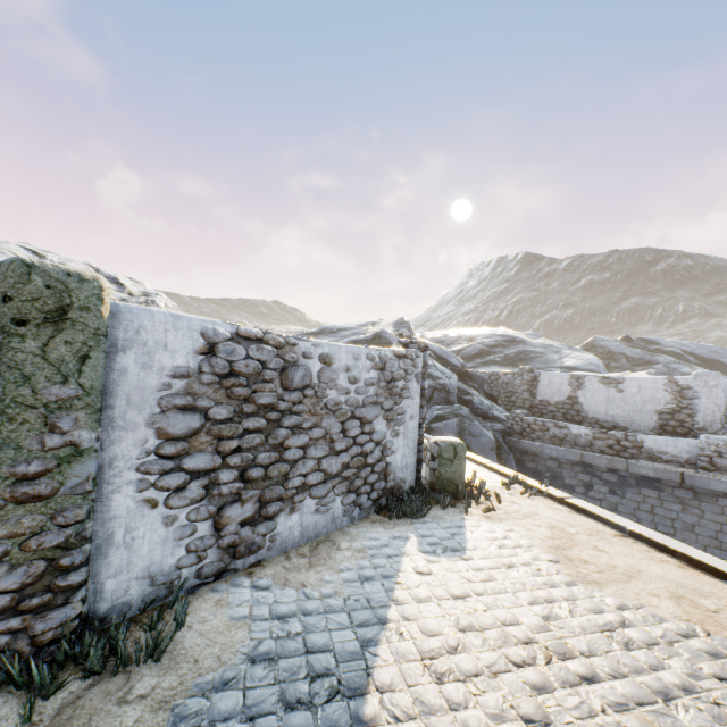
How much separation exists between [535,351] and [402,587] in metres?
27.1

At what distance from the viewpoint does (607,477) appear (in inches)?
516

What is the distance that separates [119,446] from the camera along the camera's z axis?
3.41 meters

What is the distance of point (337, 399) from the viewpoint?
5.66 m

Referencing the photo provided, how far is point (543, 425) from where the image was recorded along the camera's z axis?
15133 millimetres

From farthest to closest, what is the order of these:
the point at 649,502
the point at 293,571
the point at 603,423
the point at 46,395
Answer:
the point at 603,423 > the point at 649,502 > the point at 293,571 > the point at 46,395

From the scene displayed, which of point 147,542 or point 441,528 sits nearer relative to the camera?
point 147,542

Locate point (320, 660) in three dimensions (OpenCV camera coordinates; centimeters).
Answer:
(-37, 257, 314)

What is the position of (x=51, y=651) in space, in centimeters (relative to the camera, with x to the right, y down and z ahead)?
(-254, 235, 296)

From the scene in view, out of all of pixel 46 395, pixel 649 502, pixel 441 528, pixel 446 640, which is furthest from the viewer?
pixel 649 502

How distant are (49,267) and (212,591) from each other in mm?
3551

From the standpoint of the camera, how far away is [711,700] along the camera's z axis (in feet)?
9.79

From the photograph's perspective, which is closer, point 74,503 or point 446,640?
point 74,503

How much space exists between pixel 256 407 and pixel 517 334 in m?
30.6

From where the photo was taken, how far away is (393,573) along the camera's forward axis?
459cm

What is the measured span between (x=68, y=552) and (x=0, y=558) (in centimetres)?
42

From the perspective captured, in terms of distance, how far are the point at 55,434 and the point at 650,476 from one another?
15.6 metres

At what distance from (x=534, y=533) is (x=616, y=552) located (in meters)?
1.13

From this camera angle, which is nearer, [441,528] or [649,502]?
[441,528]

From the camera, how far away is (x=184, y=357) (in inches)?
151

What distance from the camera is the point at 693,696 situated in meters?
3.01

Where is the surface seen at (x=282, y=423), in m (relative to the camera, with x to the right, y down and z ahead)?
(-1.08, 0.80, 4.85)

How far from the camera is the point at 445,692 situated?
2902 mm
